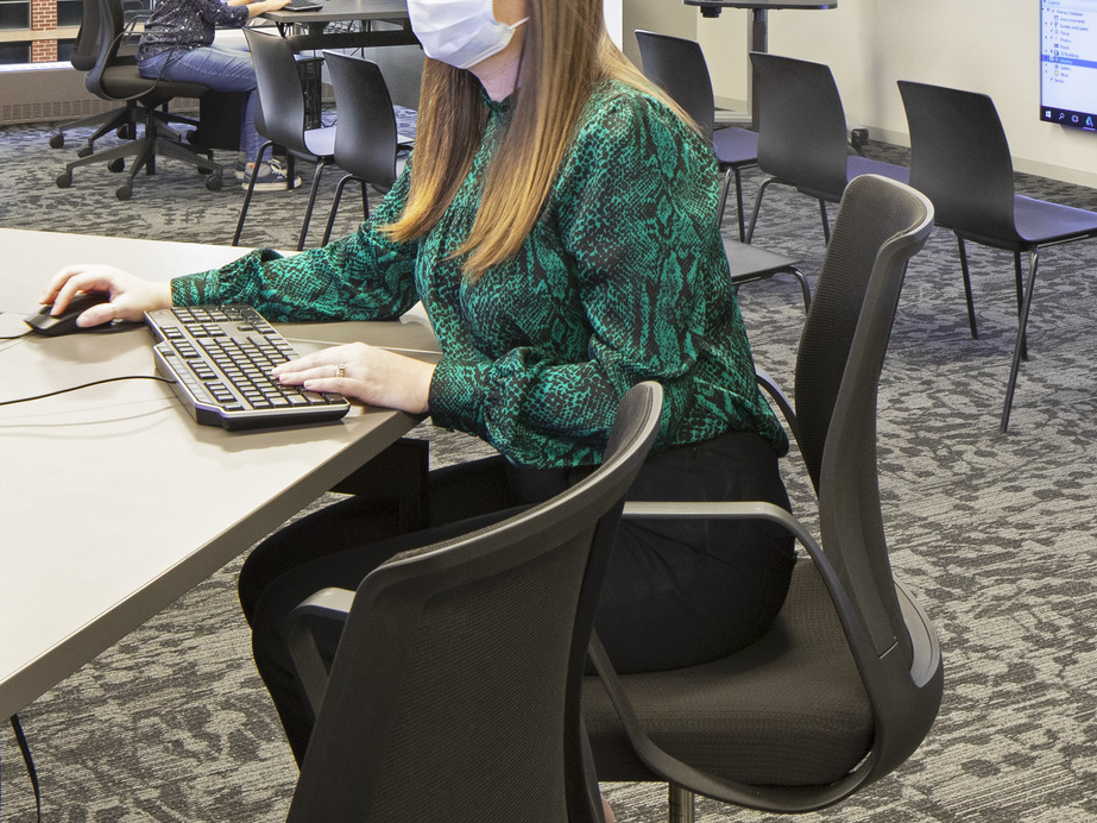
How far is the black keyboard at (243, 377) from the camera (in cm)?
220.9
